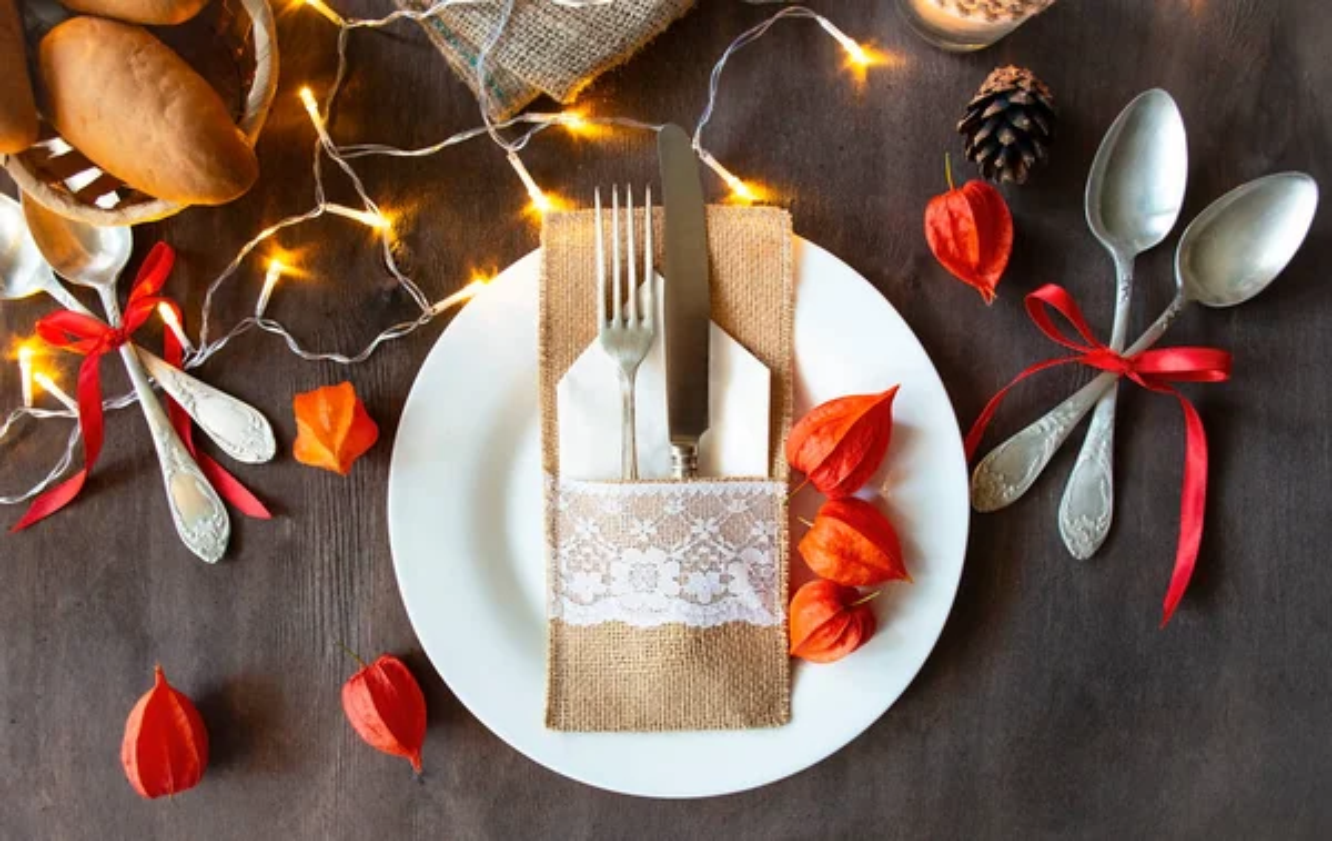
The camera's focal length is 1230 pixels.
Prompt: real length of the silver spoon at (1126,236)? In centimeters, please. Answer in a sentence.
Response: The estimated length of the silver spoon at (1126,236) is 21.8 centimeters.

Prompt: Quick check: the burlap cutlery pouch at (667,540) wider than 20 centimeters? Reply YES or NO.
Response: NO

Prompt: camera to the silver spoon at (1126,236) distance pls
In centimeters, please. Answer in a sentence.
Response: In this image, the depth of the silver spoon at (1126,236) is roughly 56.6 centimeters.

Prompt: Give me the longest visible dimension of the burlap cutlery pouch at (667,540). In centimeters, please. Answer in a sentence.
Response: Physically, the burlap cutlery pouch at (667,540) is about 23.0 centimeters in length.

Prompt: What depth does the camera see the silver dinner knife at (684,302) at? In centimeters, please. Answer in a sentence.
Response: From where the picture was taken, the silver dinner knife at (684,302) is about 53.7 centimeters away.

Prompt: What's the actual width across the white round plate at (505,553)? In centimeters, please. Answer in a sentence.
Response: The estimated width of the white round plate at (505,553) is 25.7 centimeters.

Prompt: Do you know how wide the silver dinner knife at (684,302) is? In centimeters, please. Answer in a sentence.
Response: The true width of the silver dinner knife at (684,302) is 2.0 centimeters.

